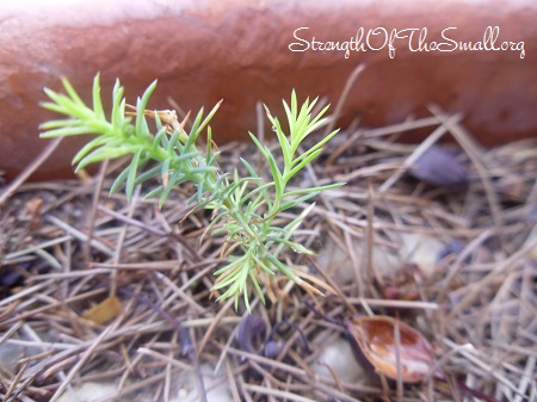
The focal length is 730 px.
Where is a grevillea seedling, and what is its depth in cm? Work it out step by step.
Pixel: (201, 168)
Opposite edges: (45, 90), (310, 252)
Size in the image = √((310 − 45)² + (252 − 90)²) = 311 px
Actual size ≈ 6.0 cm
Depth = focal length × actual size ÷ size in the image = 730 × 6.0 ÷ 311 = 14.1 cm
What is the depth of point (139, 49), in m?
0.181
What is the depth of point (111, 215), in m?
0.185
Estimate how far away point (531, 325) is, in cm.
19.1
